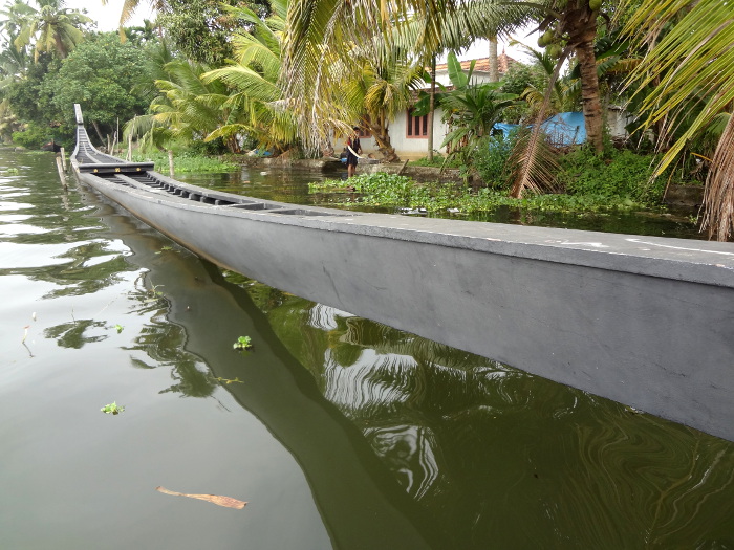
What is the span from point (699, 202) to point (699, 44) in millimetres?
6937

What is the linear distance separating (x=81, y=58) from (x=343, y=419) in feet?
107

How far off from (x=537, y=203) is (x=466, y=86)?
4.77 metres

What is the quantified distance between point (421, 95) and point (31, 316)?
13971 mm

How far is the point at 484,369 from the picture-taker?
2844 mm

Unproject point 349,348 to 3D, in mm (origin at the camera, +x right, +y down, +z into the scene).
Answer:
(-106, 449, 3137)

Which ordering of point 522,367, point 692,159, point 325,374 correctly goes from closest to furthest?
point 522,367 → point 325,374 → point 692,159

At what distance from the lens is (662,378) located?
1520mm

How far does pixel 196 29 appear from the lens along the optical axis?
1848 cm

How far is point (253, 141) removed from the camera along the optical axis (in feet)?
76.9

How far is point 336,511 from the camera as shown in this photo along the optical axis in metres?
1.76

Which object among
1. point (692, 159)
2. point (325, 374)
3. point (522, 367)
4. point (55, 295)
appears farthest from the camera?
point (692, 159)

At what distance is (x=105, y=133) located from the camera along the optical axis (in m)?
34.2

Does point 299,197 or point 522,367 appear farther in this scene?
point 299,197

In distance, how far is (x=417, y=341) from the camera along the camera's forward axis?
327cm

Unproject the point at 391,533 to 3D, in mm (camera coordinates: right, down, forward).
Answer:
(80, 839, 1662)

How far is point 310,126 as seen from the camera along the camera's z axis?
191 inches

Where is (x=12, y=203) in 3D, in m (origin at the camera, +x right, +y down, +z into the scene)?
(-6.44, -1.29, 9.30)

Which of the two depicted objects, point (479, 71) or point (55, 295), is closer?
point (55, 295)

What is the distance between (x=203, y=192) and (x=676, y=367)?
18.3 ft

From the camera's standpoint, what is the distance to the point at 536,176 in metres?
9.34

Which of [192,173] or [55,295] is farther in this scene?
[192,173]

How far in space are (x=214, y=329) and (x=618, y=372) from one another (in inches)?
101
